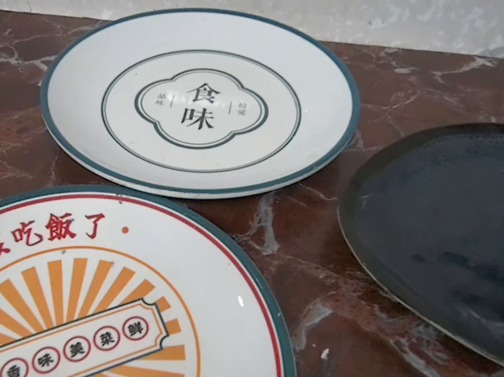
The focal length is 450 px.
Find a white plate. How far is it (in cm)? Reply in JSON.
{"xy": [199, 103], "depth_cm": 30.8}
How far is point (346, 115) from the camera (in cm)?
27.2
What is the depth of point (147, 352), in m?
0.188
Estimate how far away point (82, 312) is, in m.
0.201
